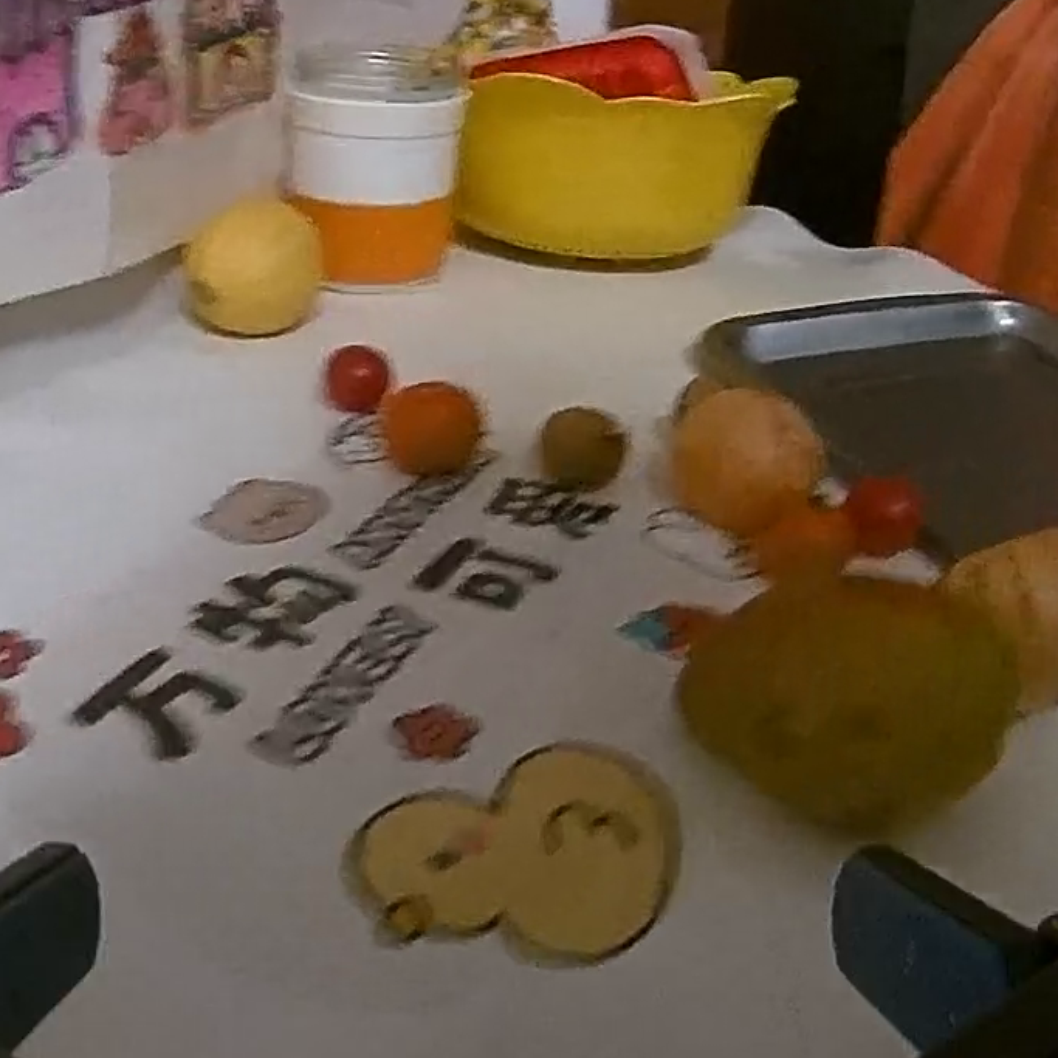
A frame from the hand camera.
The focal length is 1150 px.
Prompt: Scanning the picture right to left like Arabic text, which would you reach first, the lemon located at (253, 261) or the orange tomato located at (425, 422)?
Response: the orange tomato

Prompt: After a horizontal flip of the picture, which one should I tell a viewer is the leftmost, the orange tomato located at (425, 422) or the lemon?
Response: the orange tomato

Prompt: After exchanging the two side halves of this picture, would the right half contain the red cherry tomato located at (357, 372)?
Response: yes

